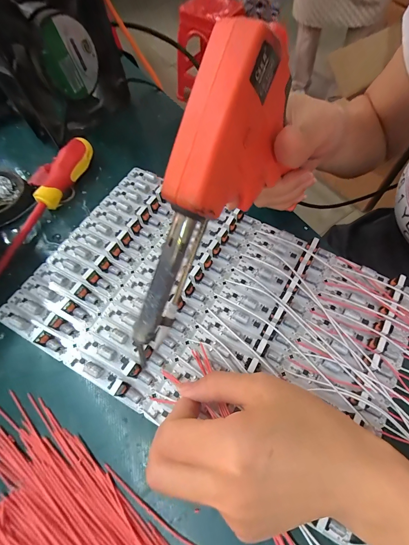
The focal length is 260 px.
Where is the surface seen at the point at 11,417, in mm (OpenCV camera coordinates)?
(-136, 105, 181)

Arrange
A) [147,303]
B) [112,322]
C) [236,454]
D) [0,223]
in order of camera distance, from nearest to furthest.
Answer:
[236,454] < [147,303] < [112,322] < [0,223]

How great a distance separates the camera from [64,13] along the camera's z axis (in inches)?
10.75

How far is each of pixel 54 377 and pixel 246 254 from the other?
184mm

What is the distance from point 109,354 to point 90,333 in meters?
0.029

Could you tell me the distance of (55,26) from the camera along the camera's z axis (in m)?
0.268

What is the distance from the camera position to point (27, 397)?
7.40 inches

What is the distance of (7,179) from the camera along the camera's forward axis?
0.977ft

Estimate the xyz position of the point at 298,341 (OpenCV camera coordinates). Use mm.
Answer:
(75, 56, 194)

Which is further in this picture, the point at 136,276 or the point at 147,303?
the point at 136,276

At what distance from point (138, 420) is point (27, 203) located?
23.8cm

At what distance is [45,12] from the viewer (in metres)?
0.264

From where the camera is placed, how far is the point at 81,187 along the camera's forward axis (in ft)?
0.959

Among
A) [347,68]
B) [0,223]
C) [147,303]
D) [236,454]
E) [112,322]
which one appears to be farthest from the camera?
[347,68]

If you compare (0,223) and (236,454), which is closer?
(236,454)

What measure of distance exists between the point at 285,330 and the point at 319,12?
1.431 meters

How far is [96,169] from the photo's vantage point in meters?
0.308

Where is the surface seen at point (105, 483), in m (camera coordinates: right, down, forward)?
(-0.064, 0.139, 0.157)

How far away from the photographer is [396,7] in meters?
1.221

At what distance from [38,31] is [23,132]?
0.394ft

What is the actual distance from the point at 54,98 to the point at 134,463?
363 millimetres

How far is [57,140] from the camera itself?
0.319m

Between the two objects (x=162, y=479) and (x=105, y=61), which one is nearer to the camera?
(x=162, y=479)
